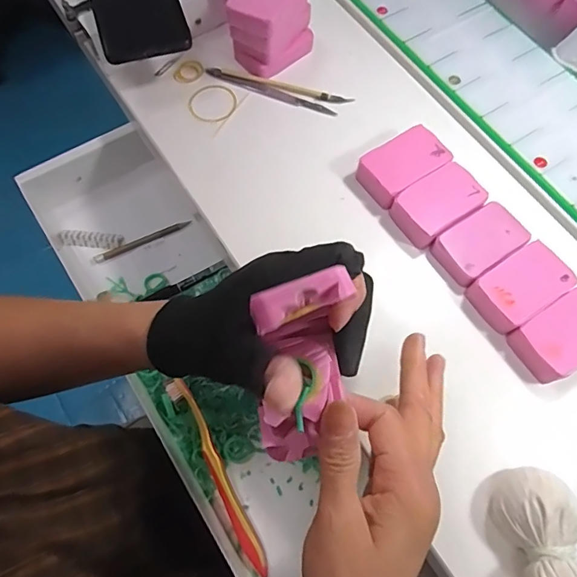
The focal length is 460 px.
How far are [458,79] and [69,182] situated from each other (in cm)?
40.6

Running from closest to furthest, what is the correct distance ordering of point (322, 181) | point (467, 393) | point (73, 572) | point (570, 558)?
point (73, 572)
point (570, 558)
point (467, 393)
point (322, 181)

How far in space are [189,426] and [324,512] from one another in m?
0.253

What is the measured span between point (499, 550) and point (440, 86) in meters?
0.392

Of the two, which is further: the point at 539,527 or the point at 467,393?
the point at 467,393

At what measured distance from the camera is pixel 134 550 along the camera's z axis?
11.17 inches

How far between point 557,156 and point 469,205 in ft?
0.368

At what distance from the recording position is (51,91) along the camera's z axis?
143.6 cm

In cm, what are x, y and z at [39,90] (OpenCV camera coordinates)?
(-76.9, -61.1, 142.7)

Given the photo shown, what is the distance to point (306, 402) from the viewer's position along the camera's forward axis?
23.1cm

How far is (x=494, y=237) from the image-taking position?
0.372 m

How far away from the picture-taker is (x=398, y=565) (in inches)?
7.72

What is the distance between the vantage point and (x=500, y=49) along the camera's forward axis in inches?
18.37

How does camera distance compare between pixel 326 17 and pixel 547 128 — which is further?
pixel 326 17

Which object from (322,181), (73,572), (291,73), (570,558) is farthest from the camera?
(291,73)

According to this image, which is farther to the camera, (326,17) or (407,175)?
(326,17)

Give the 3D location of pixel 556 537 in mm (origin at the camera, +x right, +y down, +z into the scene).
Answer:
(163, 152, 282)

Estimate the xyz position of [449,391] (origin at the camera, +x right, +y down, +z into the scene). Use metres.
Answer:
(0.124, 0.079, 0.357)

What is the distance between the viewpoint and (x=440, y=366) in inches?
11.36

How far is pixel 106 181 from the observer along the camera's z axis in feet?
1.686

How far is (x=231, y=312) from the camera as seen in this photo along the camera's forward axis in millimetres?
238

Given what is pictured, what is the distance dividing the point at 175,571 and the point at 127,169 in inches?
15.68

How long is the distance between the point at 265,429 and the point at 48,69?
5.165 ft
